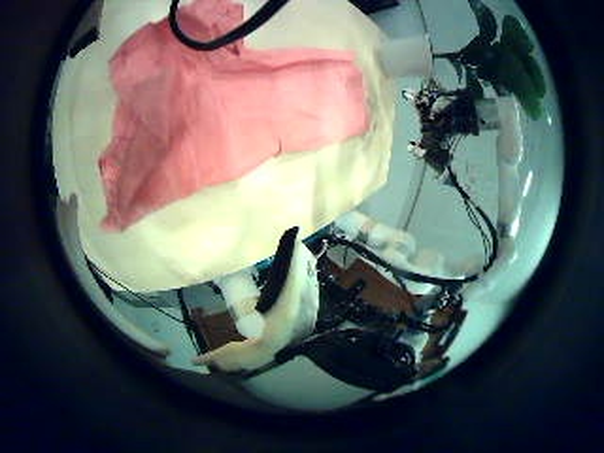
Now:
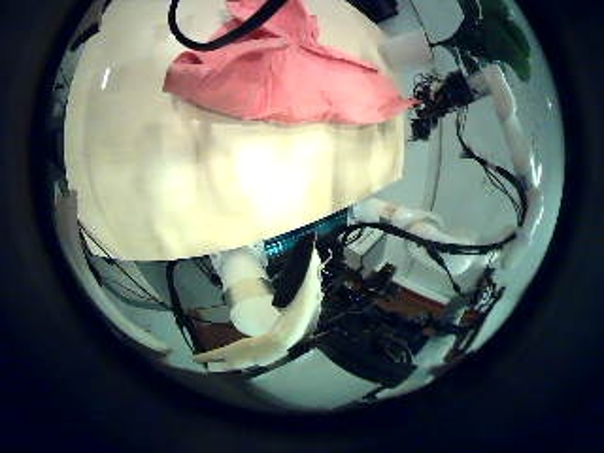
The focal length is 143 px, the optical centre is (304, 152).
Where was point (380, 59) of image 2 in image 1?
[374, 64]
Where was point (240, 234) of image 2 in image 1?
[234, 264]
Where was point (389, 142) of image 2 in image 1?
[372, 153]
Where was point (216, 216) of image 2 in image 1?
[212, 256]
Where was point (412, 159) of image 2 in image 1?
[398, 159]
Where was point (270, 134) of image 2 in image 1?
[250, 186]
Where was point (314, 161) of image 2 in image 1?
[296, 198]
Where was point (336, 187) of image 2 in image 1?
[318, 212]
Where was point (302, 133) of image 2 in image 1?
[283, 176]
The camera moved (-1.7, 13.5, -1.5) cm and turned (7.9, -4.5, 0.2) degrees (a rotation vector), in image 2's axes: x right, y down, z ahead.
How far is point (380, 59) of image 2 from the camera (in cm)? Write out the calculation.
In image 1: (374, 64)
Lens distortion: too large to triangulate
Depth by eye ≈ 48.6 cm
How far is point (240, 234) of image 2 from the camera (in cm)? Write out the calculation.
In image 1: (234, 264)
Lens distortion: too large to triangulate
Depth by eye ≈ 24.8 cm
